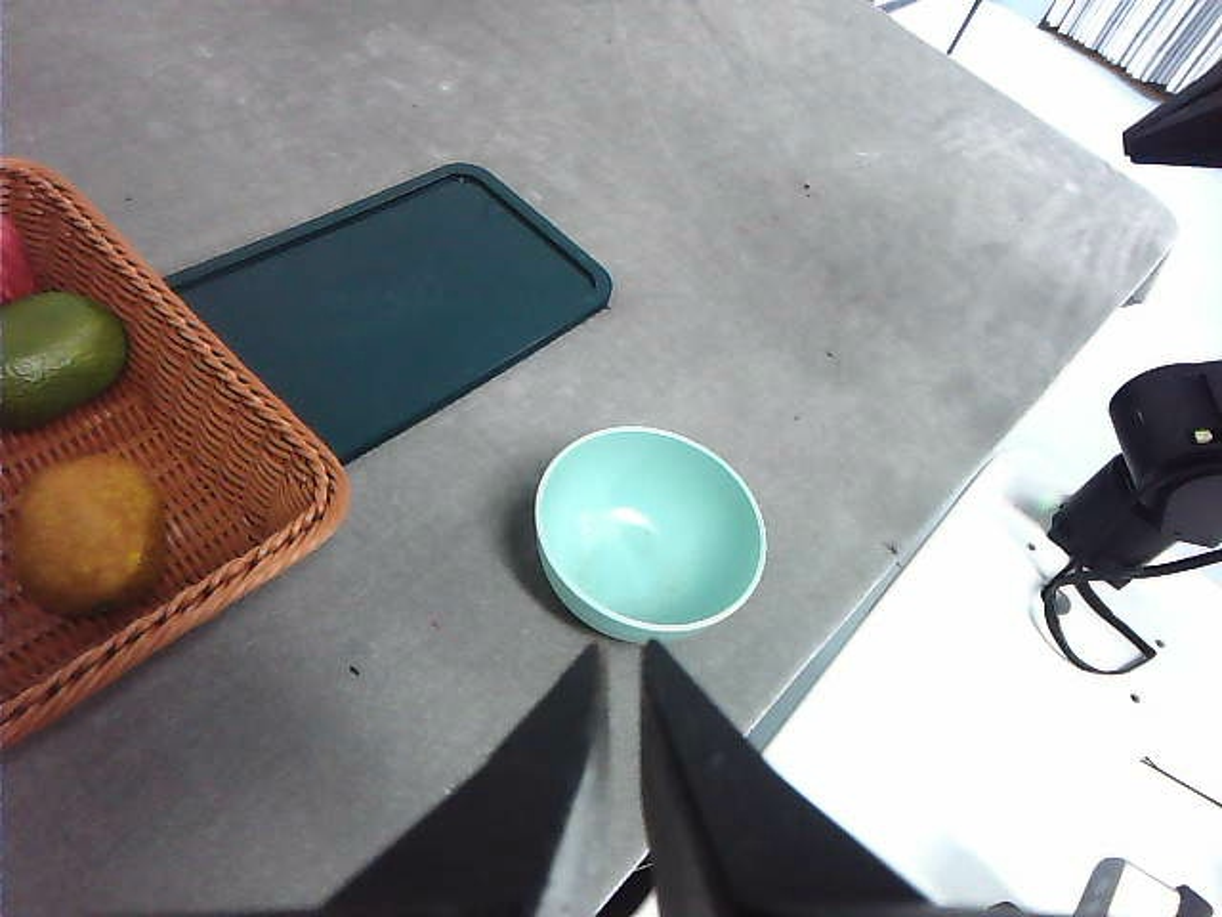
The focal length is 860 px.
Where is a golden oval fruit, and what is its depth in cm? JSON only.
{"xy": [86, 532], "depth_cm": 36.1}
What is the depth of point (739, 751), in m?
0.090
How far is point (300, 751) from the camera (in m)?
0.384
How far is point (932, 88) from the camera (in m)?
0.914
